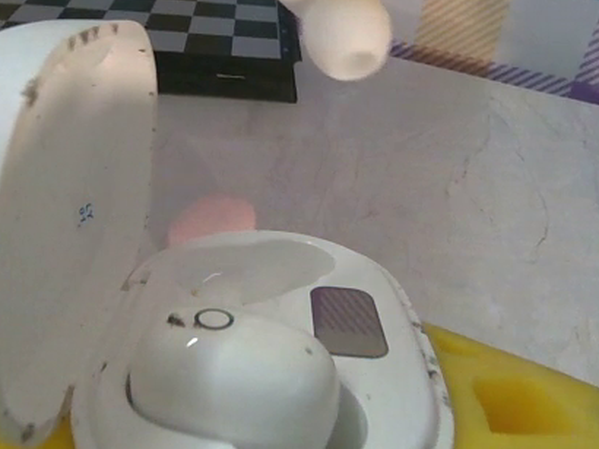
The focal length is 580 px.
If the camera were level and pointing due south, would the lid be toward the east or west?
east
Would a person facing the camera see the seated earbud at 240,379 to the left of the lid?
yes
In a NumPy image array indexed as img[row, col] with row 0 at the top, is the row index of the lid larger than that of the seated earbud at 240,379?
no
